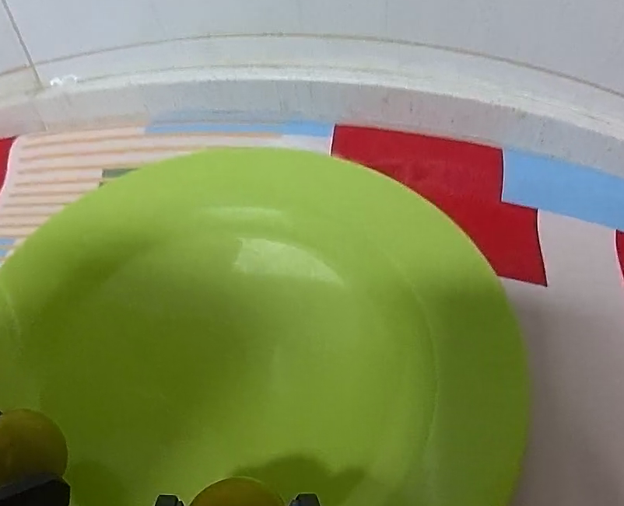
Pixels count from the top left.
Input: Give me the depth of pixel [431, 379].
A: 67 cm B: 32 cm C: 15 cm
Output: C
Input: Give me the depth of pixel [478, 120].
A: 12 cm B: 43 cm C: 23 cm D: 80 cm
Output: C
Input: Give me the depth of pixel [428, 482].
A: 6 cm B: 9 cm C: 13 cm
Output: C
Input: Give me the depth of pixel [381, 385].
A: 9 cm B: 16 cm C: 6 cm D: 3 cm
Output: B
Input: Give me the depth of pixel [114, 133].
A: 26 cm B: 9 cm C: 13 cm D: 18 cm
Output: A
